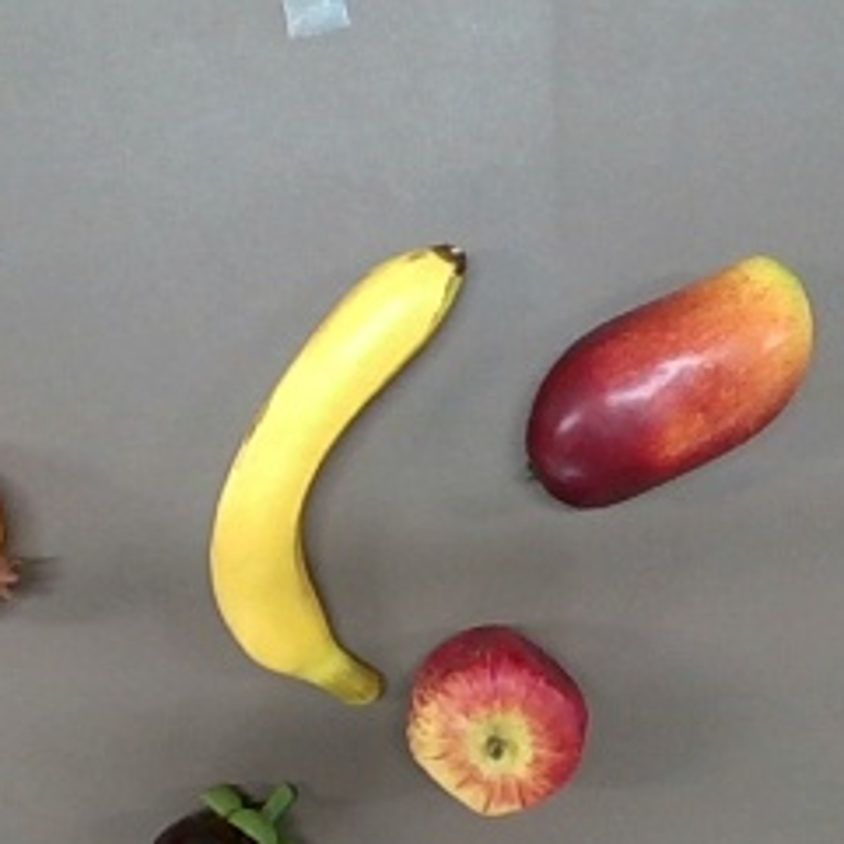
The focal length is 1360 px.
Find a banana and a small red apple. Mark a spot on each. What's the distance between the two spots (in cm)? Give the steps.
Banana: pixel (393, 309), depth ≈ 51.3 cm
Small red apple: pixel (502, 719), depth ≈ 51.8 cm
Gap across the image ≈ 16.1 cm
Depth gap = 51.8 - 51.3 = 0.5 cm
Distance = √(gap across the image² + depth gap²) = √(16.1² + 0.5²) = 16.1 cm
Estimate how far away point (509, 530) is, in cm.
56.5
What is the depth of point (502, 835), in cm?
59.3
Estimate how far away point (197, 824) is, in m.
0.564
